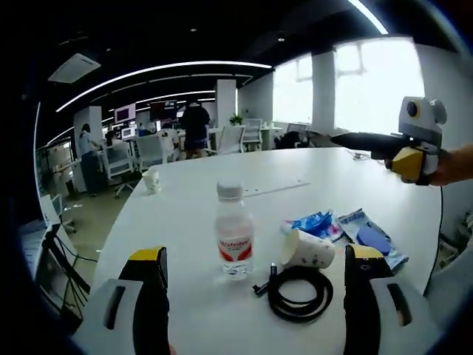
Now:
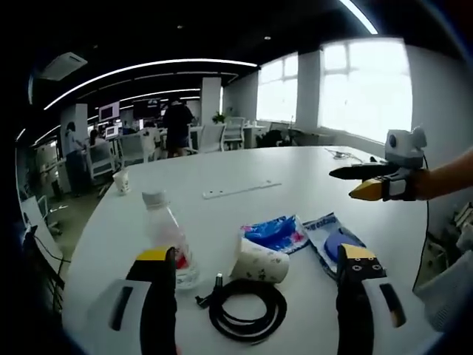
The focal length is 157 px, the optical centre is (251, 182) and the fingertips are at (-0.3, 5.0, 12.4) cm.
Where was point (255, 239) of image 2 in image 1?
[304, 230]
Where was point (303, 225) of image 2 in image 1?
[338, 219]
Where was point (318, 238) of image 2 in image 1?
[351, 231]
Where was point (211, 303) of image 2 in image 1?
[269, 290]
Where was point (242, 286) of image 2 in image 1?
[294, 273]
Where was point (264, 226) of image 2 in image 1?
[304, 221]
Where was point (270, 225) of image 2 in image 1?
[309, 219]
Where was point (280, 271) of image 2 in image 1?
[329, 256]
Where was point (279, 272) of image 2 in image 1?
[328, 257]
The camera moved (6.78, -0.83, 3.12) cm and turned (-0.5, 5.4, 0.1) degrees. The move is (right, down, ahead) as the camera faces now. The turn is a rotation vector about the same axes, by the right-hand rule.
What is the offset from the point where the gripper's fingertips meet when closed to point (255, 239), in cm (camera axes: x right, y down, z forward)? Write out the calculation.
Same point in image 1: (304, 230)
Lens distortion: too large to triangulate
Depth by eye ≈ 29.0 cm
Right of the camera ≈ 0.9 cm
Down from the camera ≈ 11.1 cm
From the fingertips = (right, down, depth) − fingertips = (0.9, 11.1, 29.0) − (-0.3, 5.0, 12.4) = (1.2, 6.1, 16.6) cm
Is that point where the fingertips would close? no
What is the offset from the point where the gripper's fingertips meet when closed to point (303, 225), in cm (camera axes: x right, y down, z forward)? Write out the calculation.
Same point in image 1: (338, 219)
Lens distortion: too large to triangulate
Depth by eye ≈ 33.9 cm
Right of the camera ≈ 12.1 cm
Down from the camera ≈ 10.1 cm
From the fingertips = (right, down, depth) − fingertips = (12.1, 10.1, 33.9) − (-0.3, 5.0, 12.4) = (12.4, 5.1, 21.5) cm
Is that point where the fingertips would close? no
